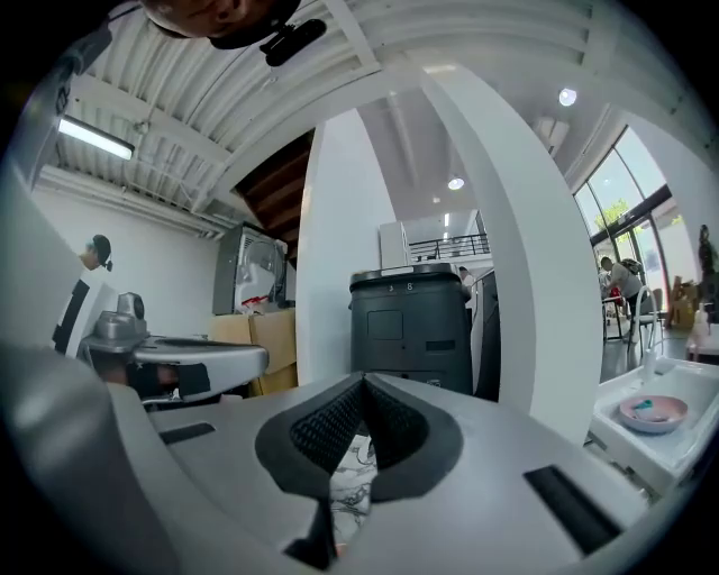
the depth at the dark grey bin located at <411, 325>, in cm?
68.7 centimeters
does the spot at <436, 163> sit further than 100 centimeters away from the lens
yes
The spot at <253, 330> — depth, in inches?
25.6 inches
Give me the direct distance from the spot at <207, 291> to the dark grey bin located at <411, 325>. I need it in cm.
361.0 centimeters
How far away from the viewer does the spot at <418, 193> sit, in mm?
3834 millimeters
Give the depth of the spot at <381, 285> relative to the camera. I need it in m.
0.766 meters
